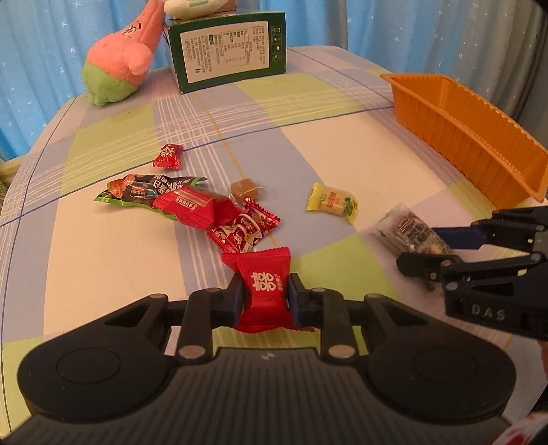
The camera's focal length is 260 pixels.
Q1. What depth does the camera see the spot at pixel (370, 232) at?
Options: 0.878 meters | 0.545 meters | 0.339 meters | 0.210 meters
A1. 0.210 meters

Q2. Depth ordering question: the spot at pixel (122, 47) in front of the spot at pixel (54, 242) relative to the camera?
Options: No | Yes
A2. No

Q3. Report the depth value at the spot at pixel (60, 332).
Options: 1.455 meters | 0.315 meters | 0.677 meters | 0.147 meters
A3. 0.147 meters

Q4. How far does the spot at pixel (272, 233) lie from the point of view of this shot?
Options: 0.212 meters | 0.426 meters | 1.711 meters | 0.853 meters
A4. 0.212 meters

